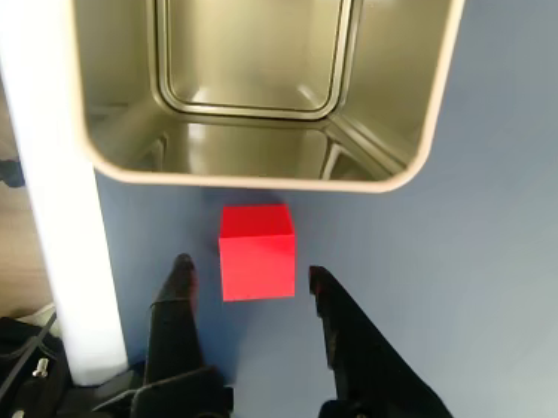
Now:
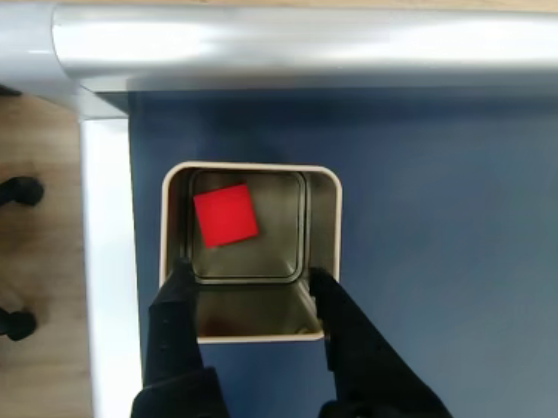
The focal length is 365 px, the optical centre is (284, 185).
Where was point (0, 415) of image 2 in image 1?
[10, 255]
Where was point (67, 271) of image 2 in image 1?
hidden
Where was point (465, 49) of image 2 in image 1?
out of view
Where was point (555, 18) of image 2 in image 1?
out of view
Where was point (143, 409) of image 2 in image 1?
on the gripper
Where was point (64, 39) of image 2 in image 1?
out of view
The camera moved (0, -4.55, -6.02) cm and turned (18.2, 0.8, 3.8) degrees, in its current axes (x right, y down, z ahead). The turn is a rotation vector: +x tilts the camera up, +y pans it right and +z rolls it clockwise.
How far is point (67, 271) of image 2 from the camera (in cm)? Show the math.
In image 1: hidden, so can't triangulate
Estimated depth ≈ 78.4 cm
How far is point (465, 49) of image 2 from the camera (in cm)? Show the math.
In image 1: out of view, so can't triangulate
Estimated depth ≈ 14.7 cm
